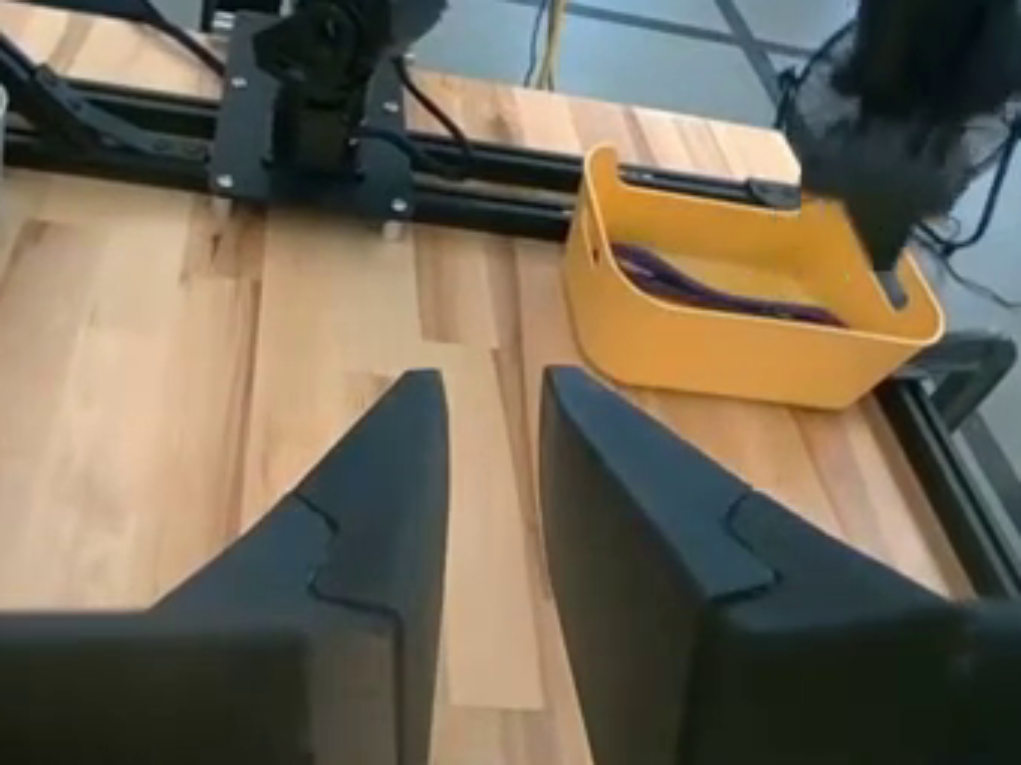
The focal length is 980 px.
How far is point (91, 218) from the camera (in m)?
0.564
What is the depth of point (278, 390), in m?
0.502
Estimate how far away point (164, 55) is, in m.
0.695
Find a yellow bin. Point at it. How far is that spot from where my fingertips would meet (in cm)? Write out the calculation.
Where the fingertips would meet: pixel (501, 406), depth ≈ 10.9 cm
Yellow bin: pixel (760, 251), depth ≈ 66.3 cm
Ahead = object depth - fingertip depth = 66.3 - 10.9 = 55.4 cm
Right of the fingertips ≈ 23.1 cm
Down from the fingertips ≈ -1.1 cm
Straight-line distance = √(ahead² + right² + down²) = √(55.4² + 23.1² + (-1.1)²) = 60.0 cm
